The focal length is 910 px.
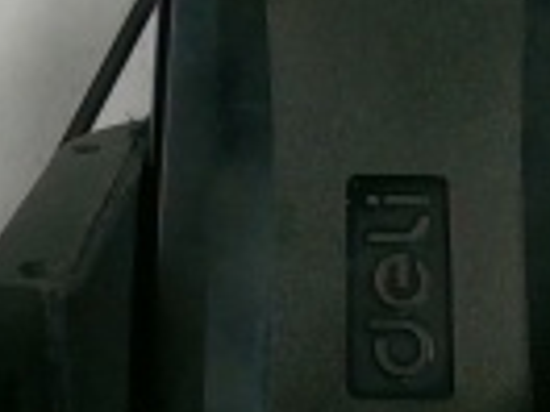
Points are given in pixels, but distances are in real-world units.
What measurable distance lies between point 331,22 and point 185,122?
0.016 m

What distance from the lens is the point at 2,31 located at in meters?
0.154

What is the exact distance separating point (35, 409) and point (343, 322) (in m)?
0.026

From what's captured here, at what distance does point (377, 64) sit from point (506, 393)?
0.101 feet

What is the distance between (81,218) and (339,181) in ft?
0.073

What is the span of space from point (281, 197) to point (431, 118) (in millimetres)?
15

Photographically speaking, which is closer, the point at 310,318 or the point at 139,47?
the point at 310,318

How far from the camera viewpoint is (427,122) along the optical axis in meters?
0.081

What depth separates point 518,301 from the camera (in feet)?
0.258

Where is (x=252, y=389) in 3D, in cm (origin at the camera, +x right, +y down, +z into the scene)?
(-0.2, 1.5, 7.6)

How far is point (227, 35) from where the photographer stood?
8.1 centimetres

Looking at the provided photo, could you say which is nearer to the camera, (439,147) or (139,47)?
(439,147)

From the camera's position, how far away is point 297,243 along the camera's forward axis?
0.258ft

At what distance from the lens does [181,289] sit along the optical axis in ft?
0.256

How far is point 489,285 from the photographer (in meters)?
0.079

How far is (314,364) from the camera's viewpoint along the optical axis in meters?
0.077

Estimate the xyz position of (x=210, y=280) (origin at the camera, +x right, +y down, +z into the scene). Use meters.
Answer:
(-0.005, 0.006, 0.078)

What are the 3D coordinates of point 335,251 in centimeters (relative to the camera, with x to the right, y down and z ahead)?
(0.5, 0.4, 7.9)

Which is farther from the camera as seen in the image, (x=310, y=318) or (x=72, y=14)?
(x=72, y=14)

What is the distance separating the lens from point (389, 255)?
0.258ft
